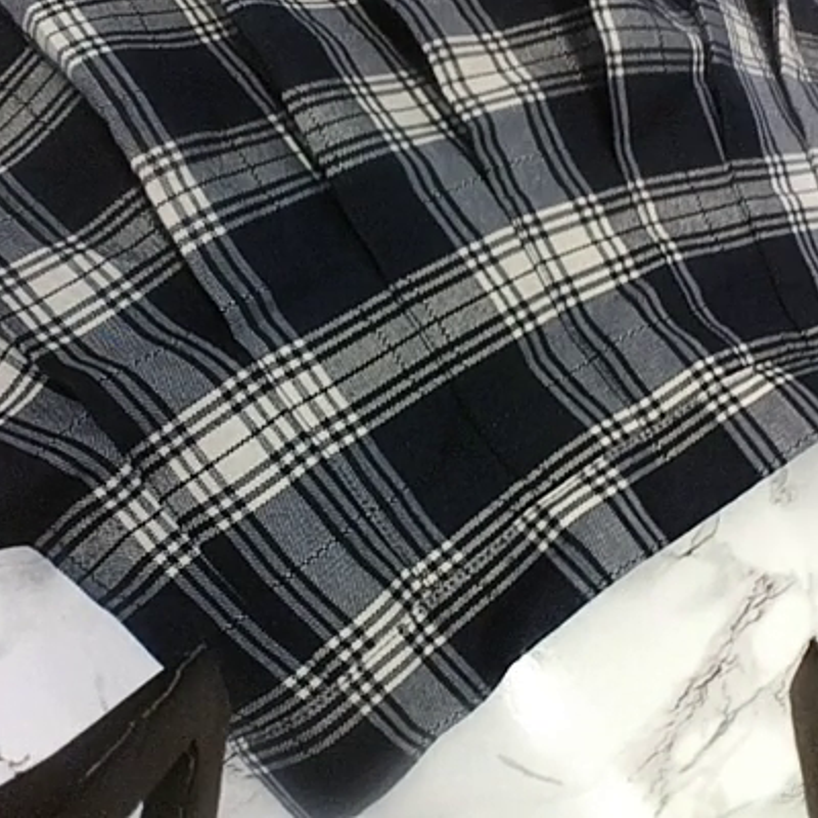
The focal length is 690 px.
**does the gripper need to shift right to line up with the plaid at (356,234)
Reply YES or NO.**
NO.

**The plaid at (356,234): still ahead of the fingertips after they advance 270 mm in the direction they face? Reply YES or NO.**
NO.

